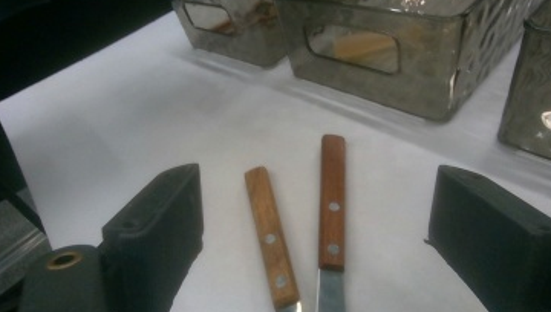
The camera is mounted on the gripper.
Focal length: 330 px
> Where along the depth axis is the desk at column 152, row 106, counting from the camera?
346mm
> Tell me how much more distant pixel column 234, row 8 is than pixel column 533, row 146.
121mm
> Tell me the distance from the viewpoint to pixel column 412, row 153.
215mm
> Which lies at a shorter distance from the camera: pixel column 120, row 181 or pixel column 118, row 6?
pixel column 120, row 181
> whats closer to the camera pixel column 57, row 31 or pixel column 541, row 201
pixel column 541, row 201
> Distance, the desk at column 152, row 106 to pixel column 412, row 153?
258mm
